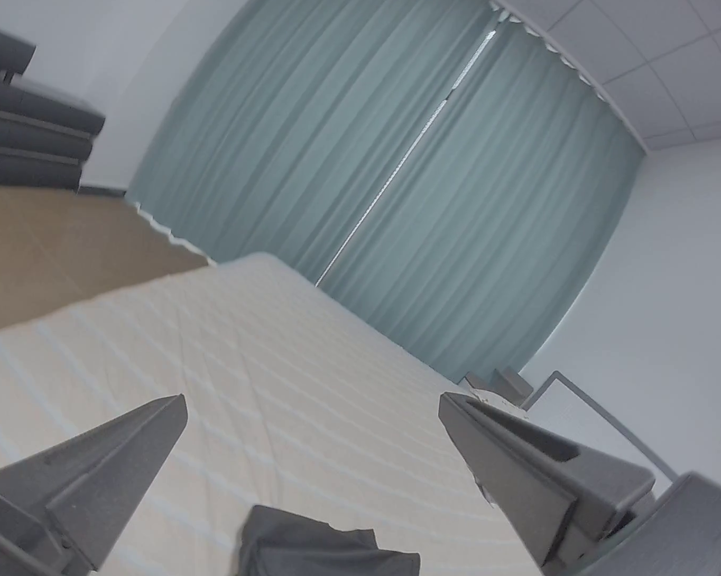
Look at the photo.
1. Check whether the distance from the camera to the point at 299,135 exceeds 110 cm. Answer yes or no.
yes
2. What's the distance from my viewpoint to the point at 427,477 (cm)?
~63.3 cm
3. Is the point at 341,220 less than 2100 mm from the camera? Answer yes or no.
yes
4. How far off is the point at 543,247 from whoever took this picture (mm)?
~1786 mm
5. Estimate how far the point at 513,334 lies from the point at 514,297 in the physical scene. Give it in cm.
~28.7 cm
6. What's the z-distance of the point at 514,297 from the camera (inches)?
~73.1 in
